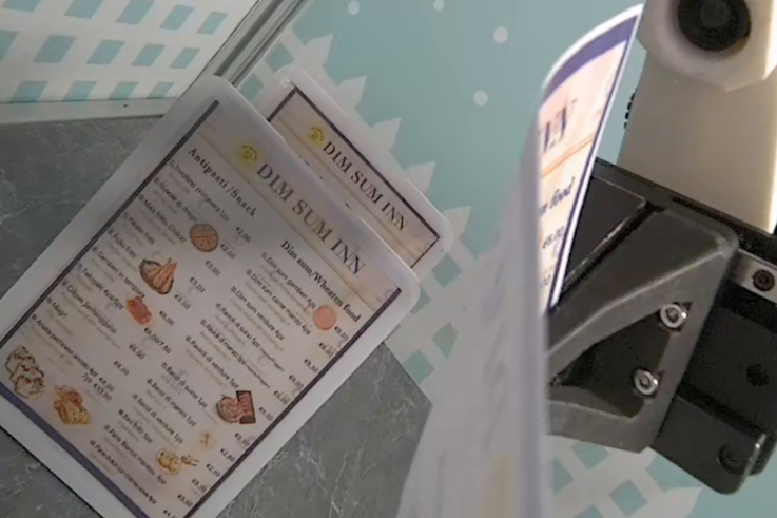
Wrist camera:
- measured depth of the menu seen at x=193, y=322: 0.399 metres
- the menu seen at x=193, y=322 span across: 0.217 metres
